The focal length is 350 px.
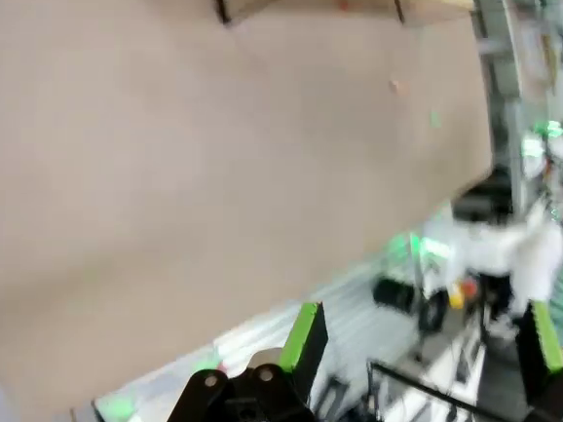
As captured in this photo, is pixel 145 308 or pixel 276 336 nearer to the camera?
pixel 145 308

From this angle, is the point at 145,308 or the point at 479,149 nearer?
the point at 145,308

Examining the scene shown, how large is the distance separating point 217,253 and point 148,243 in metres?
0.103

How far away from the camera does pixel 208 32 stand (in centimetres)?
40.6

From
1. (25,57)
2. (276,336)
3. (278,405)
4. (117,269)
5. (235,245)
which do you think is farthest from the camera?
(276,336)

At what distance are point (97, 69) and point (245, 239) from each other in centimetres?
29.0

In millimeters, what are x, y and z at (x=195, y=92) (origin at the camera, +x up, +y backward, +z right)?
(144, -401, -104)

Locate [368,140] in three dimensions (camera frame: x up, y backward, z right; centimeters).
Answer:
(13.0, -62.6, 16.1)

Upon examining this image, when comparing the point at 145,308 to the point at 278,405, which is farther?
the point at 145,308

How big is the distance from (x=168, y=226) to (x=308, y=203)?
24.8 centimetres

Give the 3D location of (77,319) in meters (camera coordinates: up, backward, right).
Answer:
(-0.106, -0.298, -0.203)

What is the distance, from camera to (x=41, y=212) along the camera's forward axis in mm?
270

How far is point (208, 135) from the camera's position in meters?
0.420

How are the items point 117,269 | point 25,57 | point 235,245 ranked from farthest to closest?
point 235,245 → point 117,269 → point 25,57

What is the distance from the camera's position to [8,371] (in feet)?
0.761

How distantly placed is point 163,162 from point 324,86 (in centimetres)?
29.7

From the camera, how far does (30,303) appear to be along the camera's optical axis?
25.9 cm

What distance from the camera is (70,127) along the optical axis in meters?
0.287

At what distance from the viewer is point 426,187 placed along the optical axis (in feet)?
2.507

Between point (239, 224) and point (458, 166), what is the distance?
676 millimetres

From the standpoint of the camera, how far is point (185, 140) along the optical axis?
0.397 m

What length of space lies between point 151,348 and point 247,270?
0.176m

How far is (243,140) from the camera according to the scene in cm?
45.9
